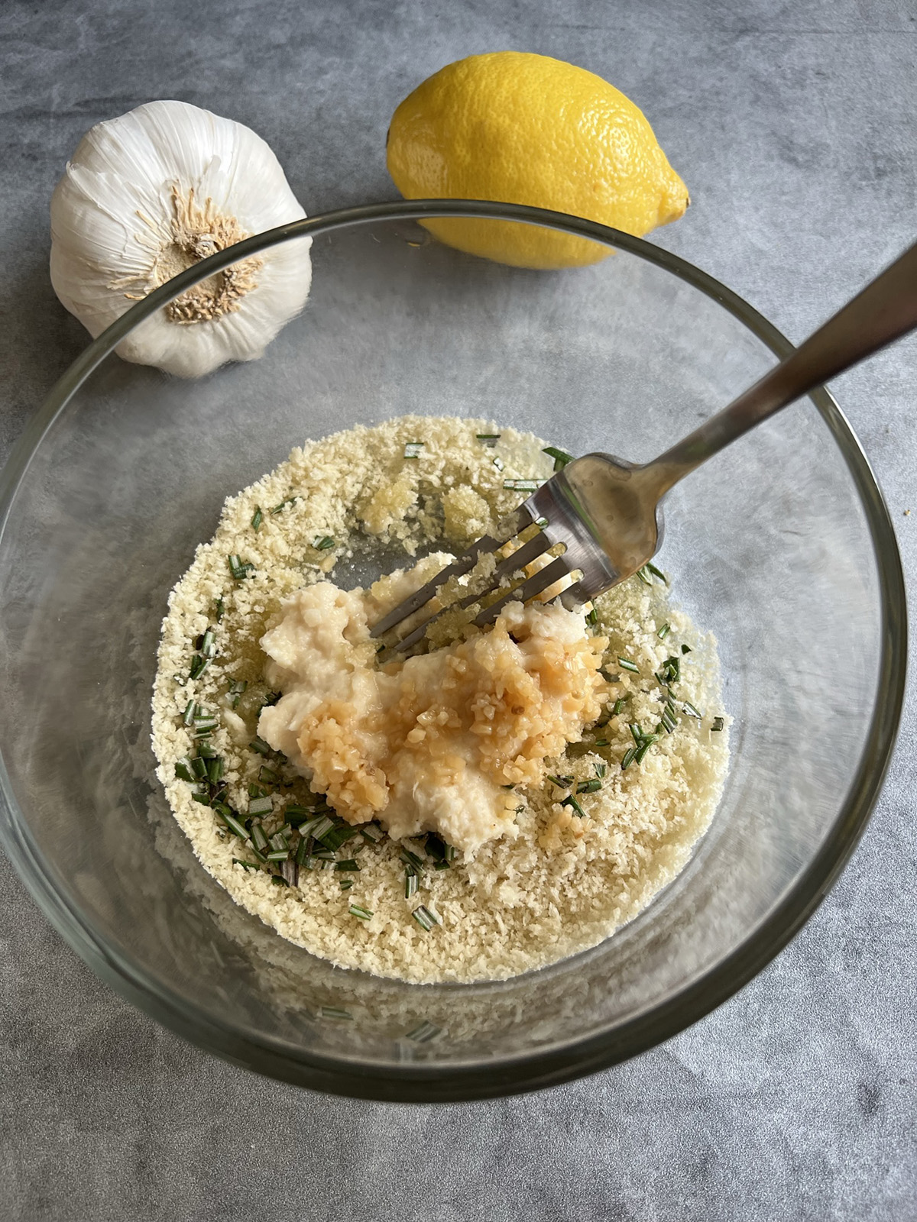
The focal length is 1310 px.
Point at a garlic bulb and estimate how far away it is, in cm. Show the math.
Location: (171, 226)
Opposite edges: (101, 124), (260, 356)
Size in pixels = √((260 − 101)² + (356 − 124)²) = 281 px
Physical size ≈ 7.0 cm
Depth = focal length × physical size / size in pixels = 1310 × 7.0 / 281 = 32.6 cm
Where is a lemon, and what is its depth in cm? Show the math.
Location: (532, 156)
Opposite edges: (393, 122), (686, 193)
Size in pixels = √((686 − 393)² + (193 − 122)²) = 301 px
Physical size ≈ 7.5 cm
Depth = focal length × physical size / size in pixels = 1310 × 7.5 / 301 = 32.6 cm
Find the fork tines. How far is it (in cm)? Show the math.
Location: (495, 580)
Opposite edges: (371, 635), (554, 541)
Size in pixels = √((554 − 371)² + (635 − 541)²) = 206 px
Physical size ≈ 4.9 cm
Depth = focal length × physical size / size in pixels = 1310 × 4.9 / 206 = 31.2 cm
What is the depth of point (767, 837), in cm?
30.6
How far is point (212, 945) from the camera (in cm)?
30.7
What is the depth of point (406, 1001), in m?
0.30
